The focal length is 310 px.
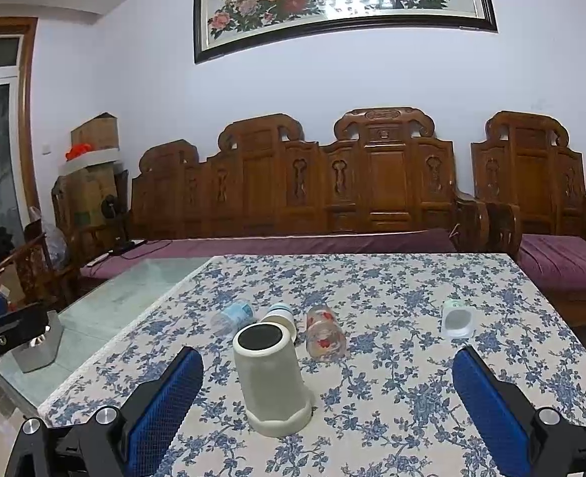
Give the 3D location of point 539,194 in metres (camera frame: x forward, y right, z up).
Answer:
(1.225, 1.271, 0.265)

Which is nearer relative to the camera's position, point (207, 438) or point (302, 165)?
point (207, 438)

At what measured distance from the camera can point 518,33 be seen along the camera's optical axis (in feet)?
3.584

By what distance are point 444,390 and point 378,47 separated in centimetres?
165.3

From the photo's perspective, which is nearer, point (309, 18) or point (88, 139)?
point (309, 18)

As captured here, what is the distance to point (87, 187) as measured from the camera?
178.3 cm

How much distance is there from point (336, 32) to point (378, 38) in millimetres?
238

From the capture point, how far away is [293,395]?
339 millimetres

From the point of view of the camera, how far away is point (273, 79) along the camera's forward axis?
163.3cm

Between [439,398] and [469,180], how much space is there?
4.579 ft

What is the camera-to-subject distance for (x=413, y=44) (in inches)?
52.80

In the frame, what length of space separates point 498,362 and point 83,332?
94.5 cm

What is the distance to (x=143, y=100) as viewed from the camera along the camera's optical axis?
1.958 metres

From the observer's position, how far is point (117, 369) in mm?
493

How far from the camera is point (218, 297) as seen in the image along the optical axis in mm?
769

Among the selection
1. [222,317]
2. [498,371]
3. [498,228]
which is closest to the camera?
[498,371]

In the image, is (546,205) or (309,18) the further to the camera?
(309,18)

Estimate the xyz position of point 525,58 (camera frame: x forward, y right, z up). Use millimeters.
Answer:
(1125, 1227, 1044)

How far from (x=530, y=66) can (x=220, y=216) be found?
2029mm

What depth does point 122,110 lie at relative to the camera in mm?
2042

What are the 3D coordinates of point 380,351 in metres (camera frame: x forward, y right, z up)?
(0.484, 0.146, -0.191)

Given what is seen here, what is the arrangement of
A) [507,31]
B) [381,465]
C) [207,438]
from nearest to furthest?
[381,465]
[207,438]
[507,31]

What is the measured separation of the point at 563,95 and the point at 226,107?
2.005 m
